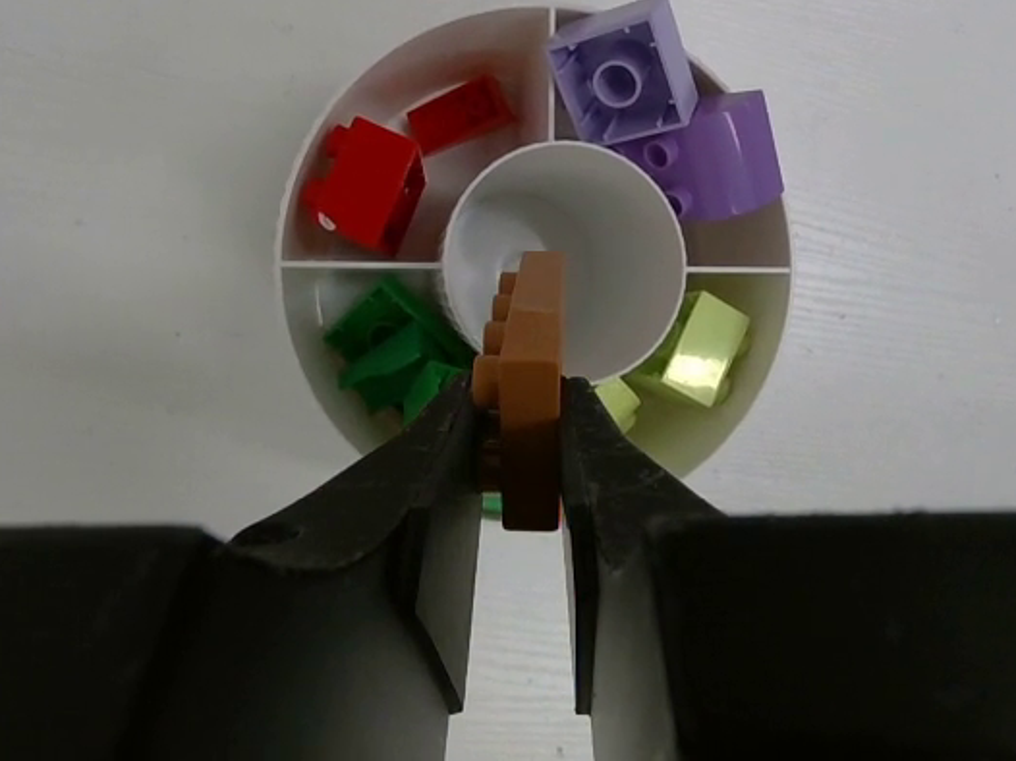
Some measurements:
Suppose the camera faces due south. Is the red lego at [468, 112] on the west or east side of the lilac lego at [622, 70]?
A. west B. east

B.

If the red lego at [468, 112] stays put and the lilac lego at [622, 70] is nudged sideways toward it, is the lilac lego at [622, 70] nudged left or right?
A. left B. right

A.

